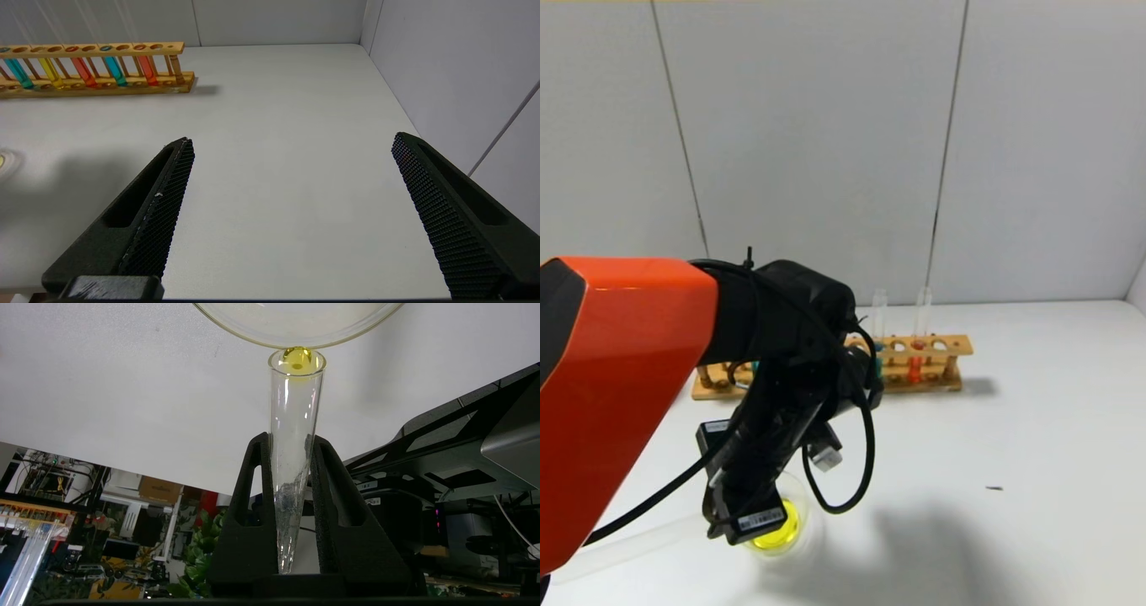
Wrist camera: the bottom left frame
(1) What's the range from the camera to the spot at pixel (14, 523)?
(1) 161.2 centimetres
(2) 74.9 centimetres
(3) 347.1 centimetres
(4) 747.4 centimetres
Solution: 1
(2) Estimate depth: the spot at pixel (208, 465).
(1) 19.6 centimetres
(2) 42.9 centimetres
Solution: 2
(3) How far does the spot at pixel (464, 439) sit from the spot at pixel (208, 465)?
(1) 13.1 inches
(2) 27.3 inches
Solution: 1
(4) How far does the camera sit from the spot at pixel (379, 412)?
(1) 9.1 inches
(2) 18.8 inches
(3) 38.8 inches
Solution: 1
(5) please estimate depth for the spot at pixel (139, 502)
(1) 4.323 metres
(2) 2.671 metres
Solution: 2
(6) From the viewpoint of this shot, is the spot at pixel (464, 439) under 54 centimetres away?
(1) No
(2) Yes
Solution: 2
